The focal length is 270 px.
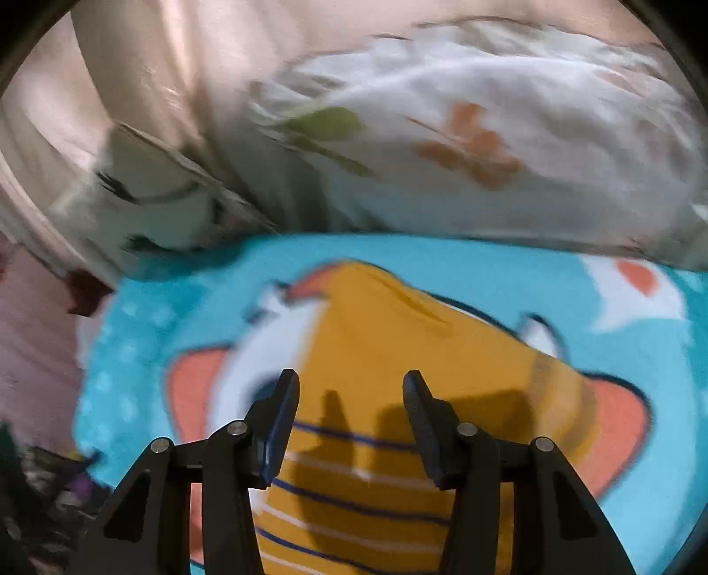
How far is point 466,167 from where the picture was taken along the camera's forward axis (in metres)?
0.183

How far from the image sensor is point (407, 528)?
106 millimetres

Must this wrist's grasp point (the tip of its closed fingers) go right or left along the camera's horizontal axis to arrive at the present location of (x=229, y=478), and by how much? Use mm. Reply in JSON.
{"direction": "left", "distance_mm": 32}

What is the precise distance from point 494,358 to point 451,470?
0.102 m

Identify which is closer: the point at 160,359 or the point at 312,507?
the point at 312,507

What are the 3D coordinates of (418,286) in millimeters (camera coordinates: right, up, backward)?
(63, 15, -242)

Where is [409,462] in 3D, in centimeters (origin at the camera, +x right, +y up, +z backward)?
(3.2, -8.6, -12.7)

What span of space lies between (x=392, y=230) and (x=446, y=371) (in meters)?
0.192

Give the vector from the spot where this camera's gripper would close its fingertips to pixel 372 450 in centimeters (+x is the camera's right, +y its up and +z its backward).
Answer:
(1.2, -4.7, -0.8)

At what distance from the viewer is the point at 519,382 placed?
0.427ft

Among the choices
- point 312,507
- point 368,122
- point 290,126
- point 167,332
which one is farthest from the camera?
point 167,332

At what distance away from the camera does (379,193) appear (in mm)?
255

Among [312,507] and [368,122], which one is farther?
[368,122]

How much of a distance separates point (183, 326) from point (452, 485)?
0.375m

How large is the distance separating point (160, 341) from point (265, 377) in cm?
22.4

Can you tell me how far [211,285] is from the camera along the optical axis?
13.78 inches

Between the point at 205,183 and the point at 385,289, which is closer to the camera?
the point at 385,289

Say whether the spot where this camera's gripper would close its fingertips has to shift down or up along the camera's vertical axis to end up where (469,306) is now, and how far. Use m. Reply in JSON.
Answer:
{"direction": "up", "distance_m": 0.033}

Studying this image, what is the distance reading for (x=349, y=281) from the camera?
22.8 centimetres

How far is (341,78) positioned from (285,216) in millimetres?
236

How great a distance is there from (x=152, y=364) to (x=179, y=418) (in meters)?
0.120

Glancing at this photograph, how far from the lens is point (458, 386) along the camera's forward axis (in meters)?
0.143

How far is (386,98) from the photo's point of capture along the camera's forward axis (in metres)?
0.153

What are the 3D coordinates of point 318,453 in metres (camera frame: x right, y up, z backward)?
(-0.019, -0.090, -0.145)

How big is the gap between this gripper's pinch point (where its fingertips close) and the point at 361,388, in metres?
0.038

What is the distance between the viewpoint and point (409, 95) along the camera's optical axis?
146 millimetres

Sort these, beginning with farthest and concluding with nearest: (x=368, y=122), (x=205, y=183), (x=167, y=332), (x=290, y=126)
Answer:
(x=167, y=332) > (x=205, y=183) > (x=290, y=126) > (x=368, y=122)
